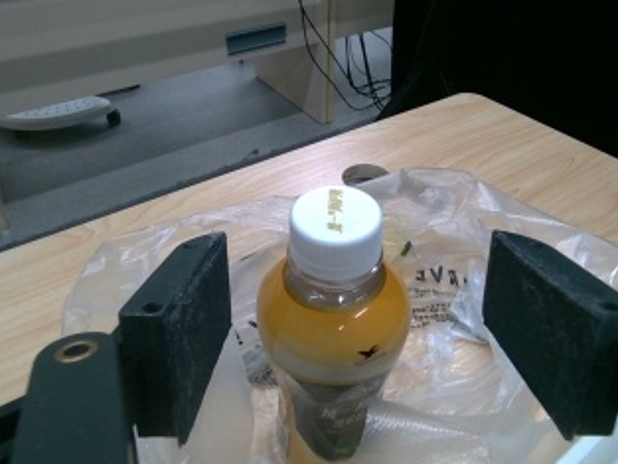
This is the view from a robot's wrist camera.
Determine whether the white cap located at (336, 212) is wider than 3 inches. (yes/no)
no
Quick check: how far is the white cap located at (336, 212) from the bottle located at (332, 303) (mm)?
roughly 30 millimeters
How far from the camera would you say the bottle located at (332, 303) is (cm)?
Roughly 14.1 centimeters.
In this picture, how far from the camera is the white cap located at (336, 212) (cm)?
Roughly 13.4 centimeters from the viewpoint.
